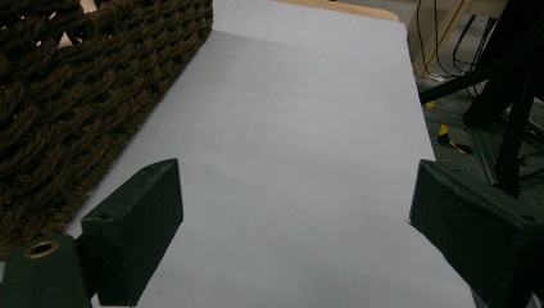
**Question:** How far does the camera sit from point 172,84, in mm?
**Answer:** Approximately 242 millimetres.

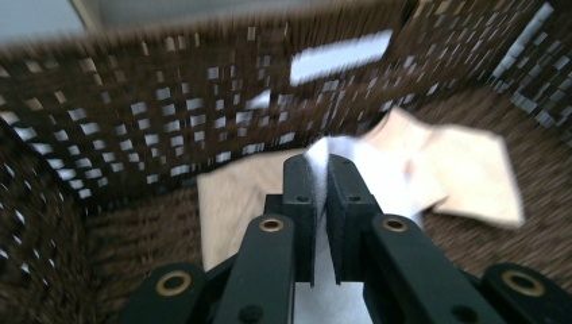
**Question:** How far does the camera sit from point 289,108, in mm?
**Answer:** Approximately 199 millimetres.

